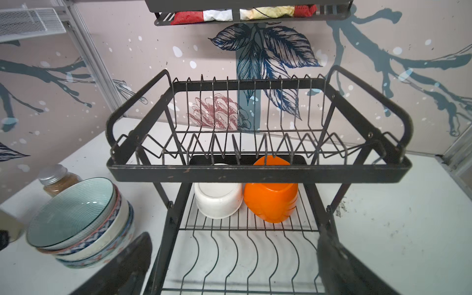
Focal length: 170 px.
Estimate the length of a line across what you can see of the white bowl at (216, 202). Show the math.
Physical size ≈ 9.5 cm
Edges: (196, 200), (242, 201)
Apparent size = √((242 - 196)² + (201 - 200)²) = 46 px
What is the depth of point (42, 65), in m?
0.512
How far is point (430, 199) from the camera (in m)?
0.379
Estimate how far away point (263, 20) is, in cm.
31.7
